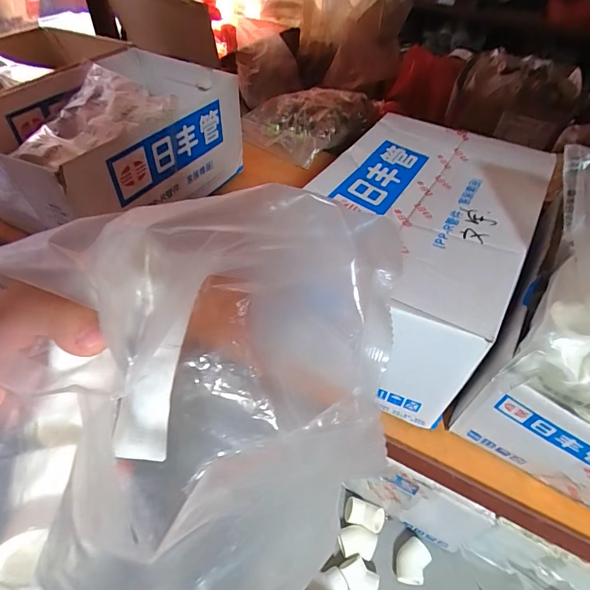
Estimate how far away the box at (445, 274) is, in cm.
41.6
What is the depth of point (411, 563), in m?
0.522
